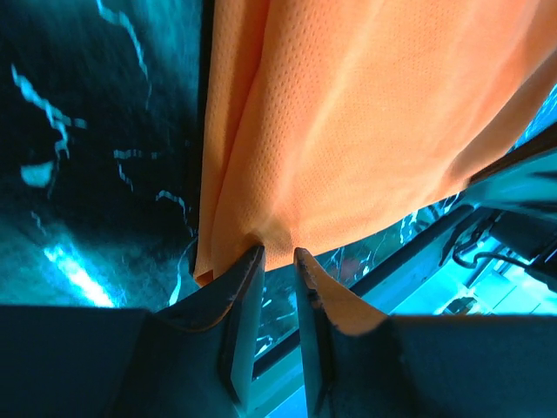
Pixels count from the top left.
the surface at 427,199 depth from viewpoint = 23 centimetres.
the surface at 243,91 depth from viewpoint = 9 centimetres.
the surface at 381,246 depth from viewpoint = 26 centimetres.
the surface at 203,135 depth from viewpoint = 10 centimetres.
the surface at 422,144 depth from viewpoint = 17 centimetres.
